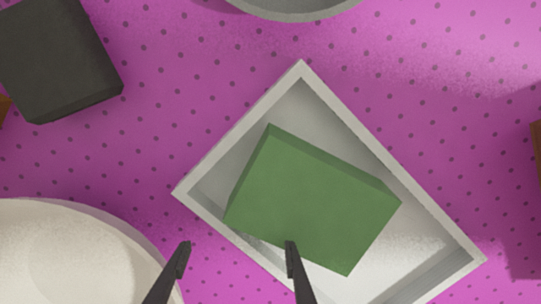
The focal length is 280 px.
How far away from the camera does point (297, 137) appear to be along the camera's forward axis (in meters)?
0.134

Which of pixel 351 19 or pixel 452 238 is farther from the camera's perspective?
pixel 452 238

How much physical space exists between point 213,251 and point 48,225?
0.283 ft

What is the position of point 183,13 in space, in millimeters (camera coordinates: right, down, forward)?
(-37, -60, 123)

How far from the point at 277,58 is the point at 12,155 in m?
0.140

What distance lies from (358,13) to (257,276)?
0.147 m

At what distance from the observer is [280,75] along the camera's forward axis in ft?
0.432

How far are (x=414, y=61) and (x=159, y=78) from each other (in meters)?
0.117

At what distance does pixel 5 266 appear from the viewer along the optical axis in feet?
0.494

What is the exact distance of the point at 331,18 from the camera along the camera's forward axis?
0.408 ft

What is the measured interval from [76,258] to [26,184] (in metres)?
0.047

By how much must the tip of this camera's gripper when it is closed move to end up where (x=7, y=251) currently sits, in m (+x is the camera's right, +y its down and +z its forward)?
(-0.122, 0.011, 0.023)

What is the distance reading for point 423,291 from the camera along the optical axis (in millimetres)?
156

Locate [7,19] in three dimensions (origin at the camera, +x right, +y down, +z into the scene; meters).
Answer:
(-0.098, -0.049, 0.106)

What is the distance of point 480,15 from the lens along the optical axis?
12.5cm

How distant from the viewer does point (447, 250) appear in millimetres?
159

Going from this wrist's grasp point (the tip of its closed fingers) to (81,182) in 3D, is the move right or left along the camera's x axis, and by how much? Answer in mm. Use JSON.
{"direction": "left", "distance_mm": 83}

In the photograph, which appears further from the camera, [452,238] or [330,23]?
[452,238]

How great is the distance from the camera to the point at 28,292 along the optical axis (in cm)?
15.9

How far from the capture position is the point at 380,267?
16.1cm

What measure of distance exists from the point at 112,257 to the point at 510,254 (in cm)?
22.5

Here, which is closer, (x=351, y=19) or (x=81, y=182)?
(x=351, y=19)

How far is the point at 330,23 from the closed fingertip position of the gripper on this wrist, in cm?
10.6

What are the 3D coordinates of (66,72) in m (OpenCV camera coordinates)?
(-0.081, -0.031, 0.112)
